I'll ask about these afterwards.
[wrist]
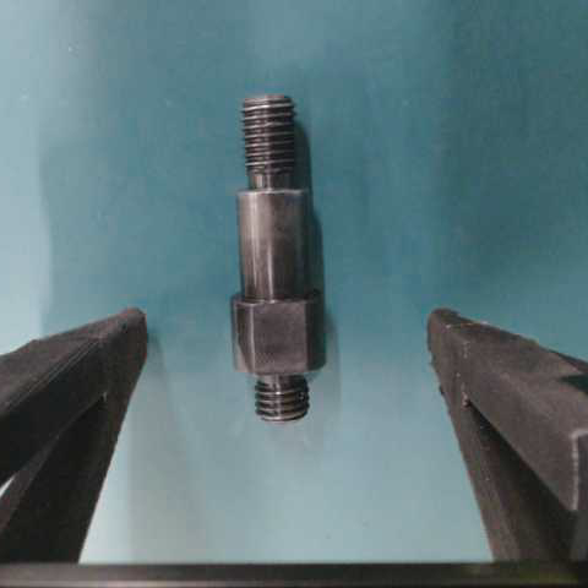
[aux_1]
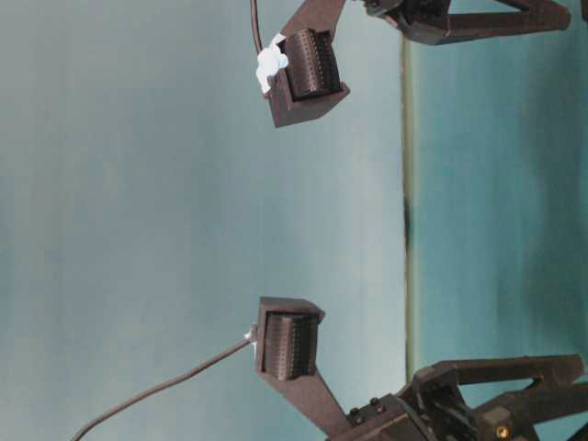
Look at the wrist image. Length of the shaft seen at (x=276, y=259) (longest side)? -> 64mm
